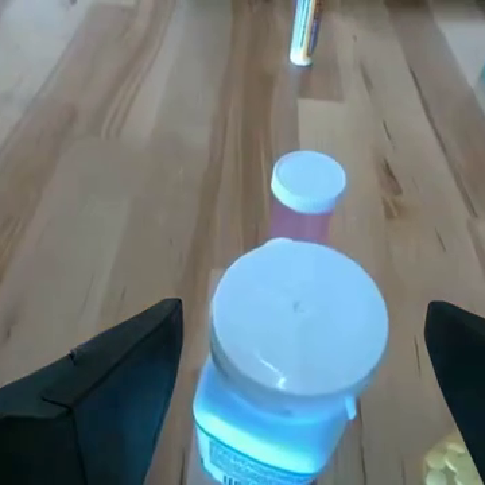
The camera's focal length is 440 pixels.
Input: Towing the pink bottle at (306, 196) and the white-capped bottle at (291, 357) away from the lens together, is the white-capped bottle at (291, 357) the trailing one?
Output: yes
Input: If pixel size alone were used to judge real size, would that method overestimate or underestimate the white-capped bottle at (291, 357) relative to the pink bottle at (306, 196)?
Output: overestimate
